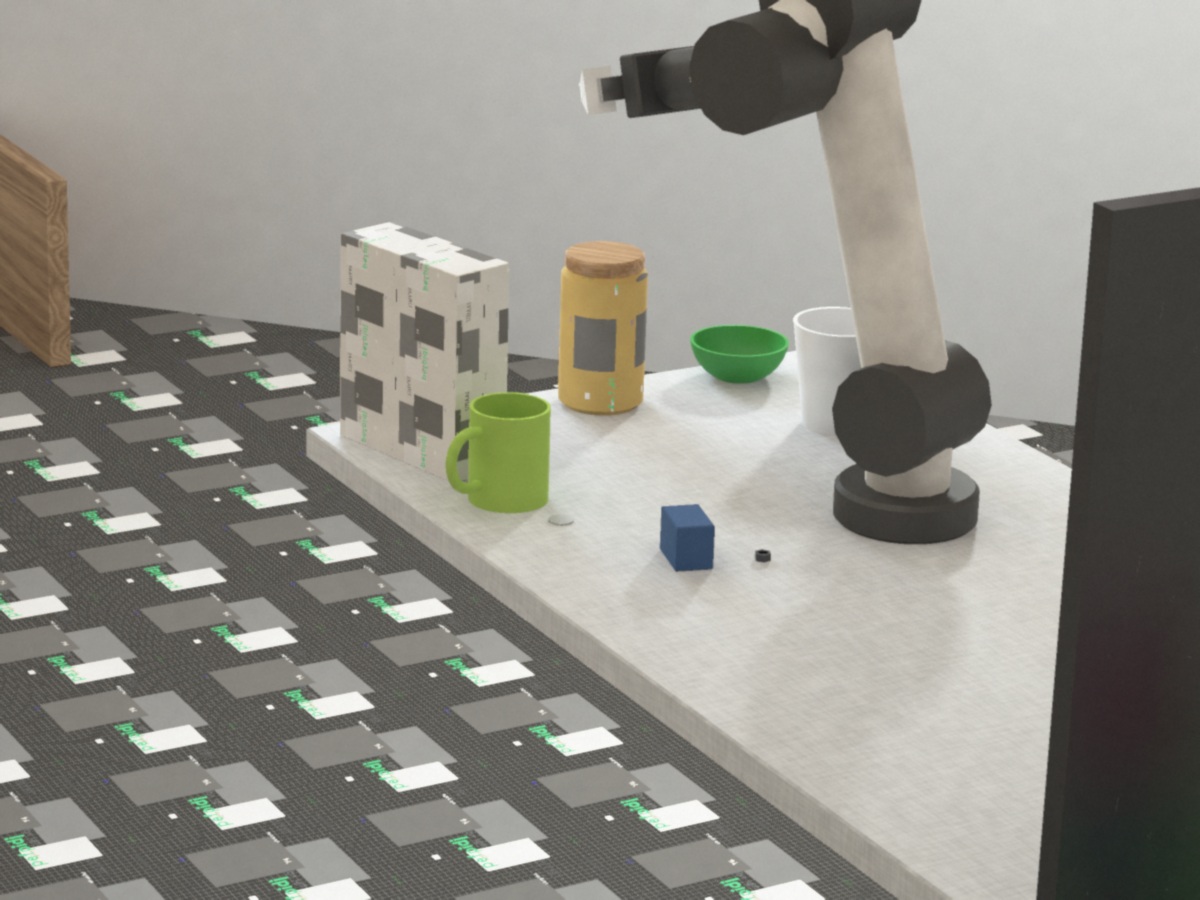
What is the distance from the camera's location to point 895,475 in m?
3.027

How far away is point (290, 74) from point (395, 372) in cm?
313.8

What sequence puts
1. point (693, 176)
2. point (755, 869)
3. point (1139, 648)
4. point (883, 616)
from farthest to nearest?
point (693, 176) → point (755, 869) → point (883, 616) → point (1139, 648)

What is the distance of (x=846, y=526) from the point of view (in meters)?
3.044

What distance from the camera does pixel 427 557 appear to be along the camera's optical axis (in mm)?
5349

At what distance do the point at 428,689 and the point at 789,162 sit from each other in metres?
1.487

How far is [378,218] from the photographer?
20.515ft

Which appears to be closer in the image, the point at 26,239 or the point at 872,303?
the point at 872,303

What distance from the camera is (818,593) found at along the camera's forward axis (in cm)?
291.3

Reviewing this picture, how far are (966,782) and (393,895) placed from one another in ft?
6.018

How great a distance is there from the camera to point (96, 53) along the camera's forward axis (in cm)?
631.0

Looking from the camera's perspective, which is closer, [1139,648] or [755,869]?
[1139,648]

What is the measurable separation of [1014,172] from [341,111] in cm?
120.6

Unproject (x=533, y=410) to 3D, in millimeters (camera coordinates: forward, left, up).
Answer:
(3094, 59, 35)

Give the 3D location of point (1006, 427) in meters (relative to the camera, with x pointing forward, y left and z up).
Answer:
(5.978, -0.693, 0.038)

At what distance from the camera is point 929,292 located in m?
3.002

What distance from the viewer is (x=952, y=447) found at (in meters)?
3.045

